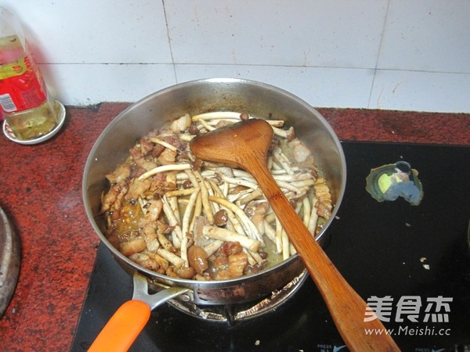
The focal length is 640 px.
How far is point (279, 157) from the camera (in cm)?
79.1
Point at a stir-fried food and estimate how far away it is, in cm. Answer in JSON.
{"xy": [207, 204], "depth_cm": 73.7}
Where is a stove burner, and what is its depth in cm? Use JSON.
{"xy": [243, 307], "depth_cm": 69.0}
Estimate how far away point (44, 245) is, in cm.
76.2
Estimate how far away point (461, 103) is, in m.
0.87
